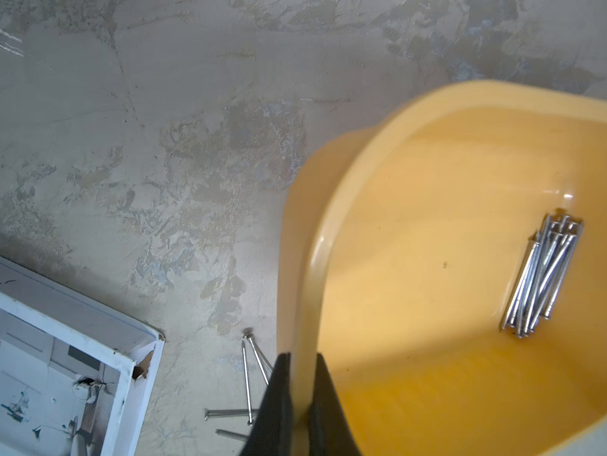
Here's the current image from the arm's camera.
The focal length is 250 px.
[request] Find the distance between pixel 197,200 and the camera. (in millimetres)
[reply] Approx. 249 millimetres
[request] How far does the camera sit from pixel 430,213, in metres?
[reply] Approx. 0.166 metres
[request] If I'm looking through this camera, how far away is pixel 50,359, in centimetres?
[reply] Approx. 23.5 centimetres
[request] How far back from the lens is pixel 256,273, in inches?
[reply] Approx. 9.7 inches
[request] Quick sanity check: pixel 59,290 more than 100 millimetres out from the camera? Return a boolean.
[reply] True
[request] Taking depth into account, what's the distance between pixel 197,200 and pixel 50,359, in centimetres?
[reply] Approx. 18.8 centimetres
